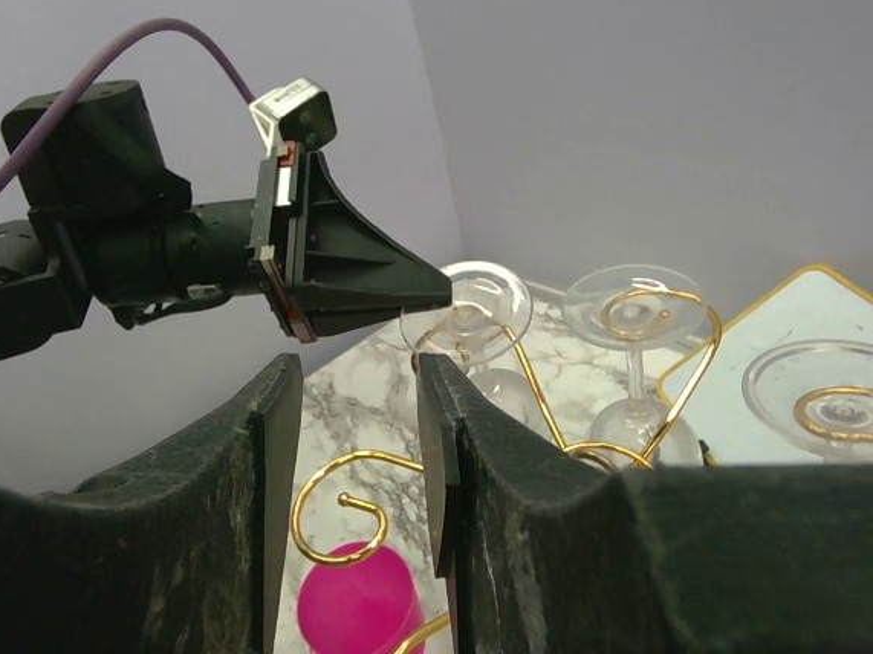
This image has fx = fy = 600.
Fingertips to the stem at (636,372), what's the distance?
approx. 0.227m
